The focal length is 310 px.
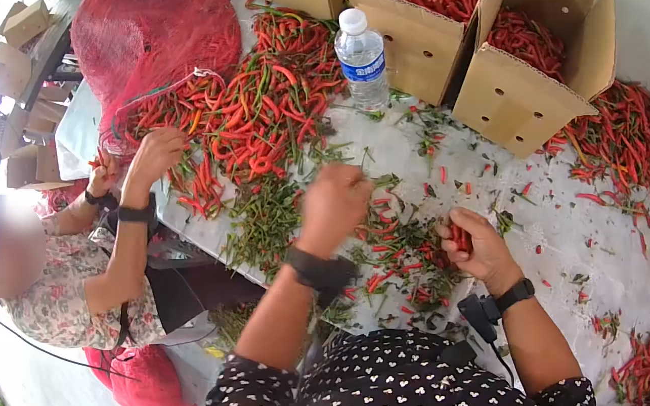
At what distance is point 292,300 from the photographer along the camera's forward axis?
35.4 cm

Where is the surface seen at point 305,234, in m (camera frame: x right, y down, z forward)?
(-0.023, 0.038, 0.377)

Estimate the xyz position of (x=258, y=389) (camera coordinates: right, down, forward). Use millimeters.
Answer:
(-69, 192, 274)

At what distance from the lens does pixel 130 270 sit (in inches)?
18.84

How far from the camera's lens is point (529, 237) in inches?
17.15

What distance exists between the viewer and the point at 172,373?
1109 millimetres

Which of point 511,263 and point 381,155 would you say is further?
point 381,155

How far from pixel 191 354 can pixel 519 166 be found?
4.365 ft

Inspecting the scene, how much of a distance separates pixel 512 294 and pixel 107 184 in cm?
78.5

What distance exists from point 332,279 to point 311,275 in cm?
4.3

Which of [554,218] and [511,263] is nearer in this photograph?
[511,263]

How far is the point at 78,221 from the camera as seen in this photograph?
655 millimetres

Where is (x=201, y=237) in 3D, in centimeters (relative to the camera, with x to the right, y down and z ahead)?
(-22.5, 6.1, 53.5)

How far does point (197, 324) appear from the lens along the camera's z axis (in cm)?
115.3

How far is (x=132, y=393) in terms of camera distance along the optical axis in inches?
38.13

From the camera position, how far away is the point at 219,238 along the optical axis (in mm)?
527

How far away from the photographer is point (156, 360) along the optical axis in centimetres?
110.7

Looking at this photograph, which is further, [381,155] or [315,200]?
[381,155]

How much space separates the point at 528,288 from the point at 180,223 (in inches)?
22.96

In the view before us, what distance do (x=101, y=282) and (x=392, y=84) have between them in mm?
641

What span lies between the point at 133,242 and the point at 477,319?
547 millimetres
